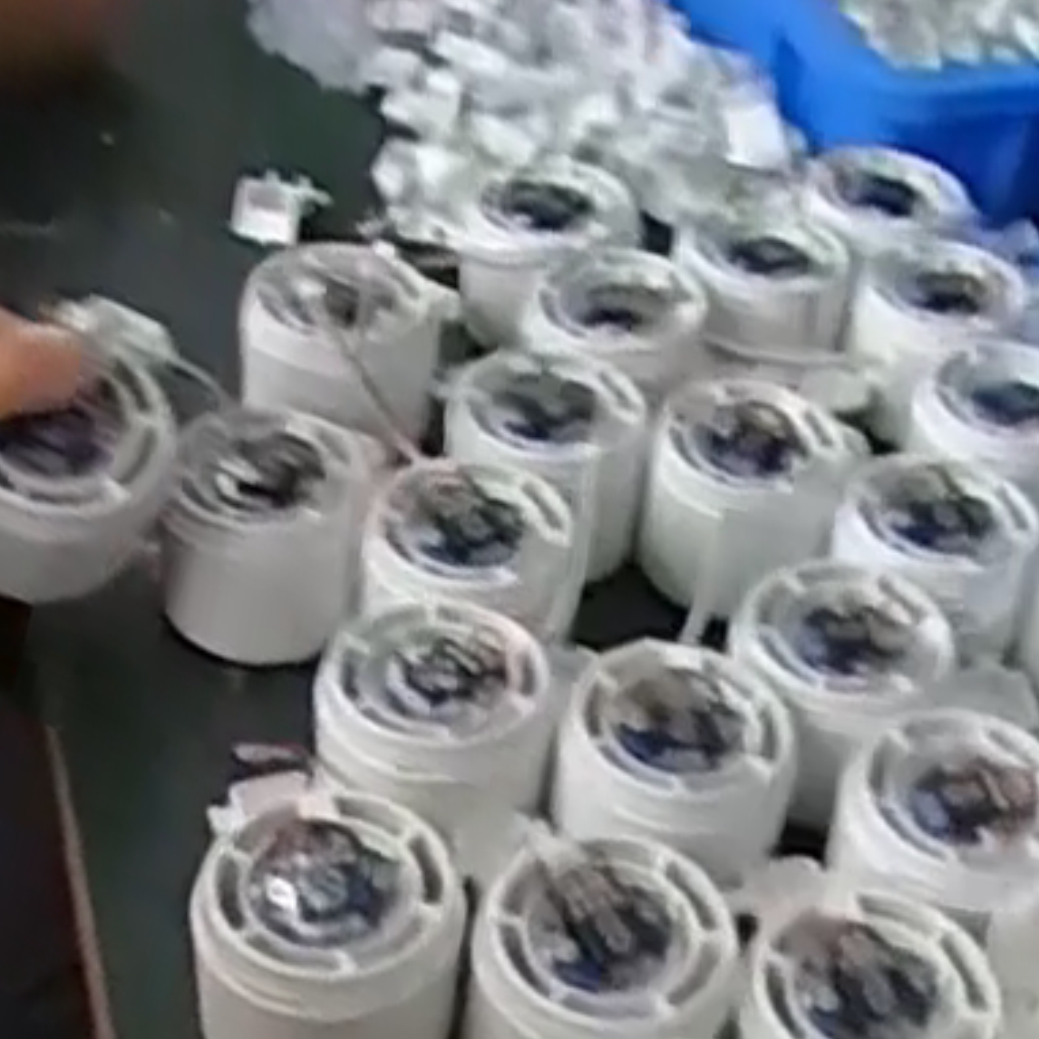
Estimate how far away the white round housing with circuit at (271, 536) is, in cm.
52.9
